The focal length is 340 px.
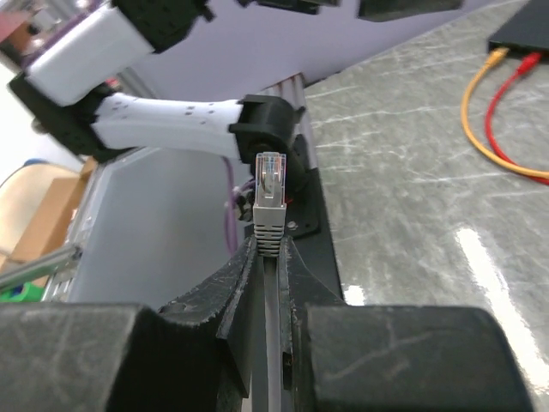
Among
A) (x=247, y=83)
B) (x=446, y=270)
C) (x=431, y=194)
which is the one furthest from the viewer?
(x=247, y=83)

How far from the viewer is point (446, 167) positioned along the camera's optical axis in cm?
42.2

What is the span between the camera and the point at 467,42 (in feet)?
1.755

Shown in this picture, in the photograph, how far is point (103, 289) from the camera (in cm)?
58.5

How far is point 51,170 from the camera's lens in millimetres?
1300

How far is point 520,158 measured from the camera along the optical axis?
0.387m

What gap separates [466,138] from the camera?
434 mm

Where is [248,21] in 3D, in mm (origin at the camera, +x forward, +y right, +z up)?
(614, -60, 335)

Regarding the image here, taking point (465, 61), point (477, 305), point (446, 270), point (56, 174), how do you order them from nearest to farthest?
point (477, 305)
point (446, 270)
point (465, 61)
point (56, 174)

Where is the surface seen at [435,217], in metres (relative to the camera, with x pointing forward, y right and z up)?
(0.391, 0.179, -0.016)

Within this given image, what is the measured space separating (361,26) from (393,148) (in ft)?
0.968

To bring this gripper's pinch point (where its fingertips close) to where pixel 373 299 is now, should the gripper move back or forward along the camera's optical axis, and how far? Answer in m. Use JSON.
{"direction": "forward", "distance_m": 0.220}

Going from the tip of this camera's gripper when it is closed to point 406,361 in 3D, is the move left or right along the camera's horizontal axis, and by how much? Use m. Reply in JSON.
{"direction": "right", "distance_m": 0.017}

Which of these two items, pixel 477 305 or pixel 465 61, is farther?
pixel 465 61

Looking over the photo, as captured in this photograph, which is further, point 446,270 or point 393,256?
point 393,256

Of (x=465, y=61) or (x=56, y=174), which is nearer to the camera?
(x=465, y=61)

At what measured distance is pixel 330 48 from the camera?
0.659 meters

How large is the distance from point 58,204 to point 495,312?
1283mm

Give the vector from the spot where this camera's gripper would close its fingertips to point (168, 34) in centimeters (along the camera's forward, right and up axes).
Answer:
(15.6, -9.7, 17.3)

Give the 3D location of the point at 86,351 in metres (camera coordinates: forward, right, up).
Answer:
(0.031, -0.018, -0.014)

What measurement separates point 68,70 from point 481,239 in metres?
0.483

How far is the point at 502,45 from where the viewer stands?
1.556 feet

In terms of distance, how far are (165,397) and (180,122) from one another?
42.0 centimetres

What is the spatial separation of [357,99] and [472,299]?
372mm

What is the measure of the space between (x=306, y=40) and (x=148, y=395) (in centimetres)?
70.0

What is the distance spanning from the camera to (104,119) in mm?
435

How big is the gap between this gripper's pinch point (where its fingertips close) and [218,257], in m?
0.375
